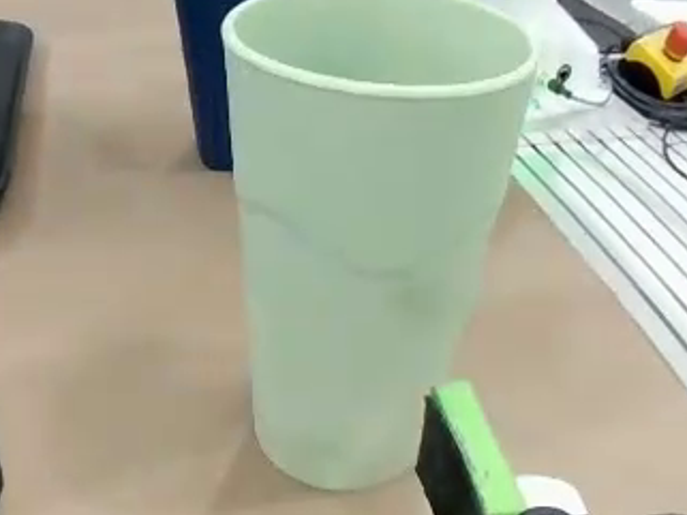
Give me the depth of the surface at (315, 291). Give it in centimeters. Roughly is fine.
22
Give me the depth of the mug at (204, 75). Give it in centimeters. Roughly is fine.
42
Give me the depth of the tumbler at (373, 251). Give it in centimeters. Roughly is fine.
20
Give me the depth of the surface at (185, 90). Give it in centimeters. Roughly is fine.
54
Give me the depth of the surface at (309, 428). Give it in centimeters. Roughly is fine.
26
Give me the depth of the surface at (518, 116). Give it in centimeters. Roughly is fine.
20
